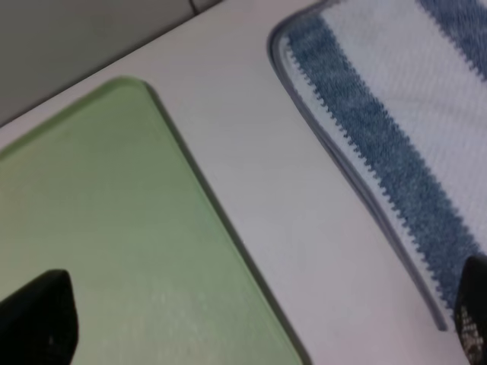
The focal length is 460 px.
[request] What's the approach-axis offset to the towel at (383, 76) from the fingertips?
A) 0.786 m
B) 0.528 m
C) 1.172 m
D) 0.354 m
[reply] D
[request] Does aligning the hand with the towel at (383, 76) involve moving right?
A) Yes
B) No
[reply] A
